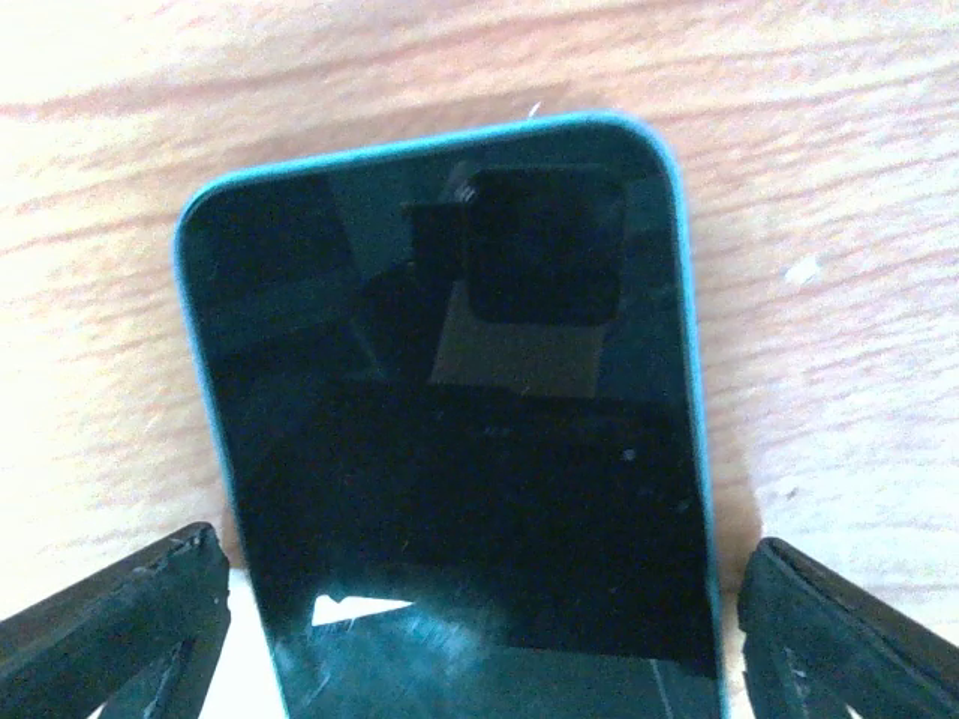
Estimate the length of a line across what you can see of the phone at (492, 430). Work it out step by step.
Actual span ~ 7.6 cm
Edges: (222, 458), (702, 409)
Span in pixels = sqrt((702 - 222)**2 + (458 - 409)**2) = 482 px
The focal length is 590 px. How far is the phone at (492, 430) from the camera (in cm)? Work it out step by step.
Depth = focal length * actual span / span in pixels = 590 * 7.6 / 482 = 9.3 cm
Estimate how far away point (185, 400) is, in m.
0.095
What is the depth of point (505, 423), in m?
0.090
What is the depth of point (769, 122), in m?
0.085
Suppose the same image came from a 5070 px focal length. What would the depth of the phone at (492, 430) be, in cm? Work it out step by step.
Depth = focal length * actual span / span in pixels = 5070 * 7.6 / 482 = 79.9 cm
